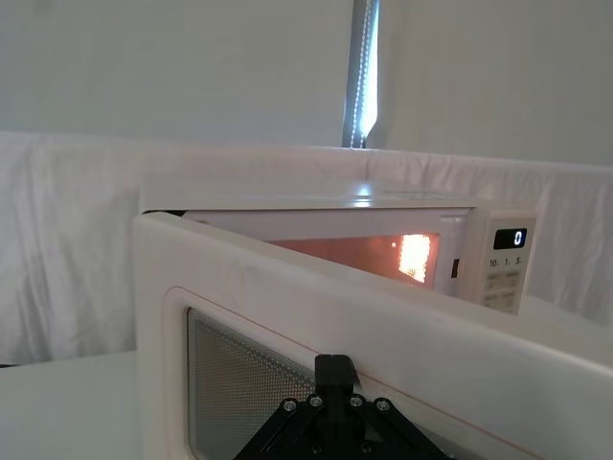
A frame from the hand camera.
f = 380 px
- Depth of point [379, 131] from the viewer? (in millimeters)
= 982
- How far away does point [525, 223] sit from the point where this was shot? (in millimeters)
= 442
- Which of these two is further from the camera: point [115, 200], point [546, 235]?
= point [546, 235]
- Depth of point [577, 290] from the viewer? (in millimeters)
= 1059
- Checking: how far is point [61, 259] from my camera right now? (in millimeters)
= 556
